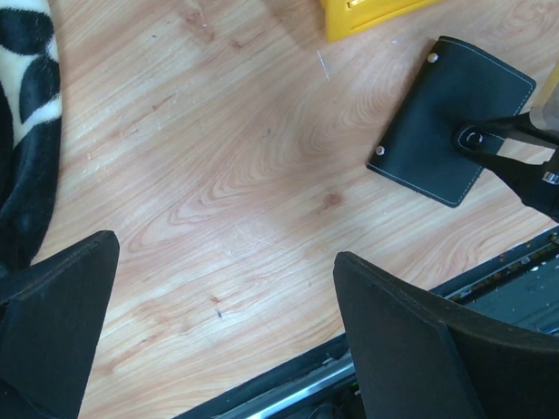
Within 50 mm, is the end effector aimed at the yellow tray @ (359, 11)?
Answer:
no
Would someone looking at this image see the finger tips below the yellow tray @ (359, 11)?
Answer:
yes
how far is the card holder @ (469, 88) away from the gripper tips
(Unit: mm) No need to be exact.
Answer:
241 mm
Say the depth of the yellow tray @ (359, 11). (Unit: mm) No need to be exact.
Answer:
242 mm
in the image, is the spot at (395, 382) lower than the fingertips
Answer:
yes
